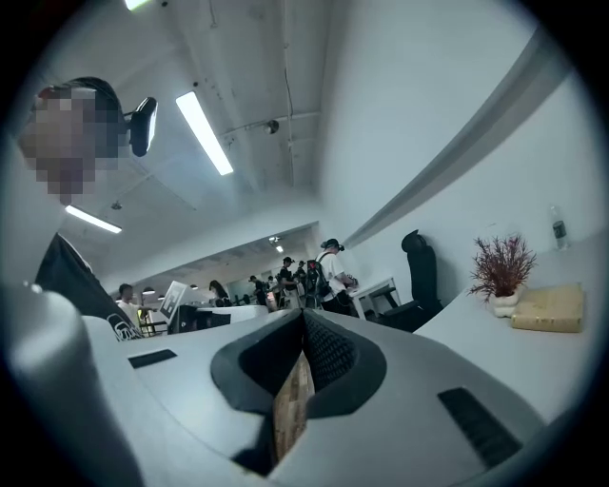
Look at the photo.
Input: dist the point at column 211, row 178 to the point at column 241, row 224, in feet?
Output: 3.6
Input: Can you measure the point at column 201, row 243 to the point at column 181, row 241, in feet?
Output: 2.0
Input: Need depth of the point at column 391, row 259 from the camera. [feet]
Output: 5.1
Input: I'd like to know the distance between the point at column 391, row 259 and the point at column 290, row 192. [feet]
Output: 8.0
Input: The point at column 290, row 192 vs the point at column 211, row 178: is the first one farther from the camera? Reply YES or NO.
Output: YES
